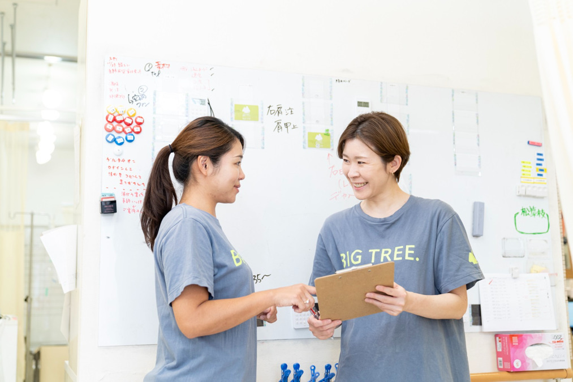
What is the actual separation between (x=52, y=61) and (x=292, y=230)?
329 cm

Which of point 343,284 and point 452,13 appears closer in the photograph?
point 343,284

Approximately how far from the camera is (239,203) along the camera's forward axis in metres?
2.05

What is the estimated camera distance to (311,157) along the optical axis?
84.6 inches

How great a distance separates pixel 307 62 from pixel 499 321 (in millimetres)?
1432

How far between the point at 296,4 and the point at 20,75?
3.33m

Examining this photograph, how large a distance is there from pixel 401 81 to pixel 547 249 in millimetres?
1059

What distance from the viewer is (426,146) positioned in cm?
231

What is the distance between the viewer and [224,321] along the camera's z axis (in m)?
1.22

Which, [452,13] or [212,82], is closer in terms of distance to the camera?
[212,82]

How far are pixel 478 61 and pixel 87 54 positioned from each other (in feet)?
5.82

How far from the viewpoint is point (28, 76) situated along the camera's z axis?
4566 mm

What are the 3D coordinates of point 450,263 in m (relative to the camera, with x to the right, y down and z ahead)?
(0.47, 0.21, 1.47)

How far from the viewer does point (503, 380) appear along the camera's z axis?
2.23 metres

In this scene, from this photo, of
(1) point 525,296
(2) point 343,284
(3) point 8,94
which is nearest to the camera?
(2) point 343,284

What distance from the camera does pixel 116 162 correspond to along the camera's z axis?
1899 millimetres

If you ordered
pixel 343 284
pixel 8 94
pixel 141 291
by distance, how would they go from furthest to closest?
pixel 8 94 → pixel 141 291 → pixel 343 284

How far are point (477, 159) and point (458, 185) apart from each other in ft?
0.55

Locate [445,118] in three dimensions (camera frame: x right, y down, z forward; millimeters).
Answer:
(736, -335, 2357)

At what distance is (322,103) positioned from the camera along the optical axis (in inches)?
86.0

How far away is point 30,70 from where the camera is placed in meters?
4.47

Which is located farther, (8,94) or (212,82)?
(8,94)

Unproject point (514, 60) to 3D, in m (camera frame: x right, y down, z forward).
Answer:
(1.13, -0.65, 2.53)
